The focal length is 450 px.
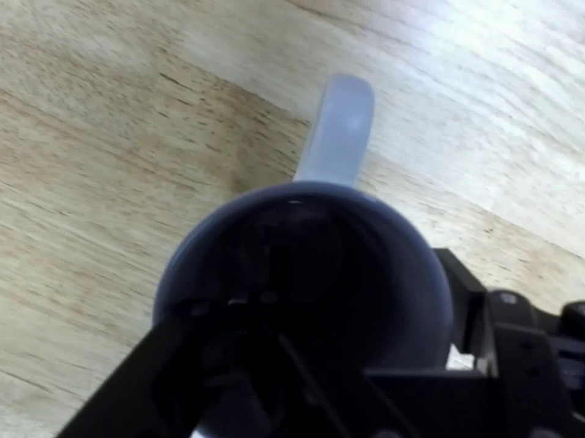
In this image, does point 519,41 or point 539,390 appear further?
point 519,41

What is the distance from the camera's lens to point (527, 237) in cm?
25.7

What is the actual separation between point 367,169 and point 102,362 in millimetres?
187

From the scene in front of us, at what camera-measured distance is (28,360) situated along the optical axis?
25.2 cm

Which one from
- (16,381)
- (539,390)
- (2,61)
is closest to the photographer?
(539,390)

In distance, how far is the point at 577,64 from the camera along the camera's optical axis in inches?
9.71

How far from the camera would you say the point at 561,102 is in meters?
0.249

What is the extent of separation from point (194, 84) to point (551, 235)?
0.216m

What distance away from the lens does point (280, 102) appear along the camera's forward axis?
242 mm

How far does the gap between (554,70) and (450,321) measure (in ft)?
0.598

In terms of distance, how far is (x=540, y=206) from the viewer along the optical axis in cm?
25.5

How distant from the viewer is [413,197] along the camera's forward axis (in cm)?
25.1

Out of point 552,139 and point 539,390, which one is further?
point 552,139

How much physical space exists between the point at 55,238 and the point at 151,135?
0.079 meters

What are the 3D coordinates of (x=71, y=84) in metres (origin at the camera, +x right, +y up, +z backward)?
(-0.118, 0.072, -0.236)

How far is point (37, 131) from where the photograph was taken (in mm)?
238

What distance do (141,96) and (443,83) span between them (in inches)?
6.41

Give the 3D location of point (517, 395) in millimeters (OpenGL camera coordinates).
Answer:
(41, -32, -82)

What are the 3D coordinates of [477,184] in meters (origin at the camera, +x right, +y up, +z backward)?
(0.103, 0.019, -0.252)

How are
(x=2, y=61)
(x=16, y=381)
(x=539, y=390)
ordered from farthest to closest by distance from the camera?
1. (x=16, y=381)
2. (x=2, y=61)
3. (x=539, y=390)

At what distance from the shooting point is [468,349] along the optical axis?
140 millimetres

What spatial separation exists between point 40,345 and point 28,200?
3.28 inches

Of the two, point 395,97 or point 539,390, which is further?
point 395,97
